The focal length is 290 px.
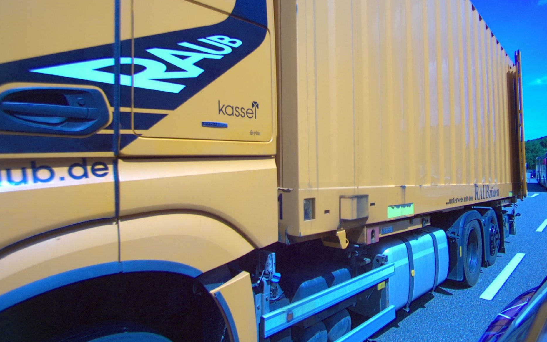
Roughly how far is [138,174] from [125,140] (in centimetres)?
16

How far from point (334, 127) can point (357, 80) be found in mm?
550

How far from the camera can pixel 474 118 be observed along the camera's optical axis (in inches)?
161

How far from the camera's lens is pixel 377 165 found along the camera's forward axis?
7.13 ft

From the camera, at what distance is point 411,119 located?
275 centimetres

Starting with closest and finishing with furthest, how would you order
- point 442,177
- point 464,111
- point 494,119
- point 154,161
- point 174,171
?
point 154,161 → point 174,171 → point 442,177 → point 464,111 → point 494,119

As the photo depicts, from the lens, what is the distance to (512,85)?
20.3 feet

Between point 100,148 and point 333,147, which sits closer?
point 100,148

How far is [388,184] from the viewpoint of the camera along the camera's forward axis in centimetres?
239

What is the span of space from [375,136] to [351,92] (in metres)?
0.49

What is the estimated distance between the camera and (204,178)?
5.48 feet

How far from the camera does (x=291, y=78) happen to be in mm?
1552

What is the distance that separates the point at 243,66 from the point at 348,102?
68cm

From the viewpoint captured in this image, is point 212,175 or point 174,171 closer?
point 174,171

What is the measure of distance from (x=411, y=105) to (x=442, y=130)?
31.2 inches

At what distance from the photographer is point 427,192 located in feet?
9.47

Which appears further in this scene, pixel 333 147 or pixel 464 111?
pixel 464 111

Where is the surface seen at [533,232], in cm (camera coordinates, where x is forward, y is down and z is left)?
(731, 149, -648)

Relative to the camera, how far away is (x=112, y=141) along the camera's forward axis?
1250mm

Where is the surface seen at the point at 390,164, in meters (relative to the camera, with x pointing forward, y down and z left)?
(2.50, -0.06, -1.00)

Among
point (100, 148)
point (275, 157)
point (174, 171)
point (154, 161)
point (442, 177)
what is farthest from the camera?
point (442, 177)

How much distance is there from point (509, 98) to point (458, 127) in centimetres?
346

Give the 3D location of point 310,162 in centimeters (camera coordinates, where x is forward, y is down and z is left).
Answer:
(209, -6, -27)
